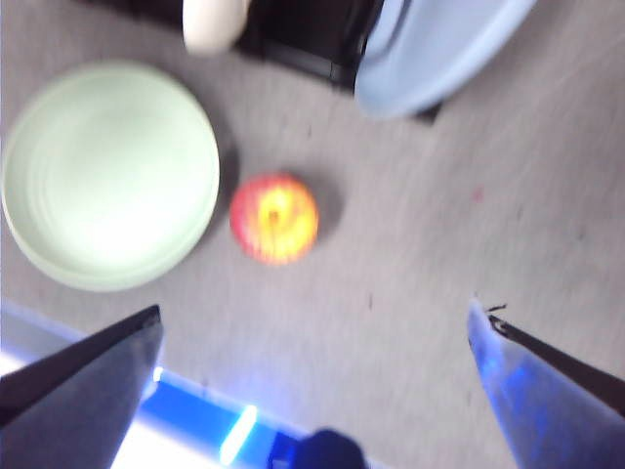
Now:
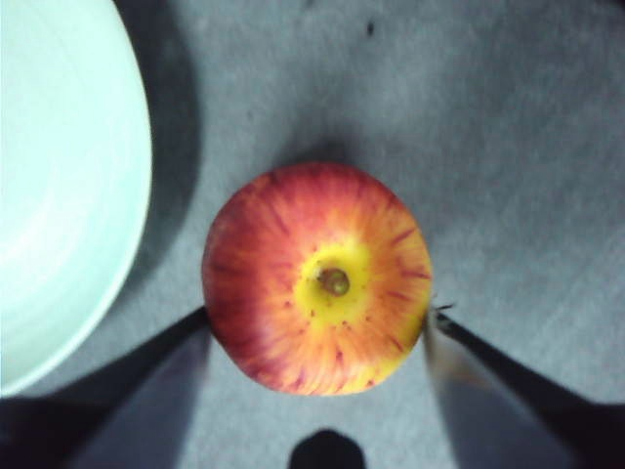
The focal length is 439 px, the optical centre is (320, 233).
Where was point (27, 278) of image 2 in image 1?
[161, 234]
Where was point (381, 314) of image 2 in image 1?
[293, 218]
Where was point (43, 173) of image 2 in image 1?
[173, 189]
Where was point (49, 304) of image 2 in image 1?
[170, 243]
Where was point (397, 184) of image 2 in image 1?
[323, 192]
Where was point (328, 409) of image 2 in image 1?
[292, 301]
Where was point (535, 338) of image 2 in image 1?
[392, 264]
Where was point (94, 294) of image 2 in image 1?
[190, 235]
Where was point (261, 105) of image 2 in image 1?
[263, 160]
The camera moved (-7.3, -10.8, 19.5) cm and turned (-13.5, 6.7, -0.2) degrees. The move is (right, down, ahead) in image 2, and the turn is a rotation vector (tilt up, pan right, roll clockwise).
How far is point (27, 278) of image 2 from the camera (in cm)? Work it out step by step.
Match in image 1: (161, 234)
Lens distortion: small
With the camera's turn undone = (161, 234) rotated by (13.5, -6.7, 0.2) degrees = (94, 125)
Disparity in y = 125 − 278 = -153 px
Pixels from centre = 125 − 233 = -108 px
Depth = (focal length × move down − pixels from centre × move ahead) ÷ disparity = (439 × (-10.8) − (-108) × 19.5) ÷ (-153) = (-4741.2 − (-2106)) ÷ (-153) = -2635.2 ÷ (-153) = 17.2 cm
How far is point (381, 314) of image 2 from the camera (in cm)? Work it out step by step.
Match in image 1: (293, 218)
Lens distortion: small
With the camera's turn undone = (293, 218) rotated by (13.5, -6.7, 0.2) degrees = (239, 110)
Disparity in y = 110 − 314 = -204 px
Pixels from centre = 110 − 233 = -123 px
Depth = (focal length × move down − pixels from centre × move ahead) ÷ disparity = (439 × (-10.8) − (-123) × 19.5) ÷ (-204) = (-4741.2 − (-2398.5)) ÷ (-204) = -2342.7 ÷ (-204) = 11.5 cm
